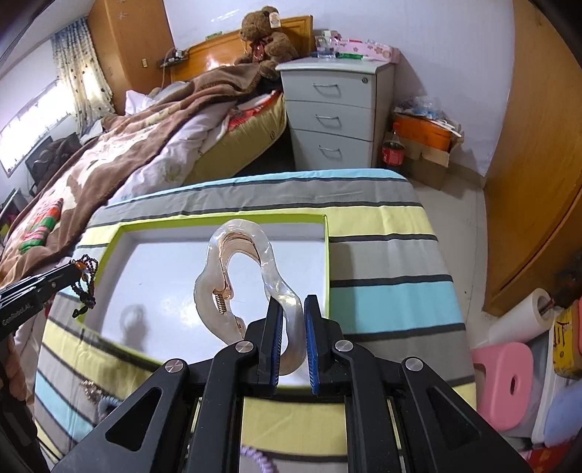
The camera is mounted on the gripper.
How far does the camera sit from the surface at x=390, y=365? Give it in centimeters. 6.5 centimeters.
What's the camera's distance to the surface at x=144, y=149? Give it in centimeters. 67.5 centimeters.
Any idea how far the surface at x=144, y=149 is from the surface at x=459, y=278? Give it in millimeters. 1267 millimeters.
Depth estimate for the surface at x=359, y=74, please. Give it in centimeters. 61.6 centimeters.
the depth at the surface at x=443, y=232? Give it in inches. 32.0 inches.
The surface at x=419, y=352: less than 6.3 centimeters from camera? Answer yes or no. No.
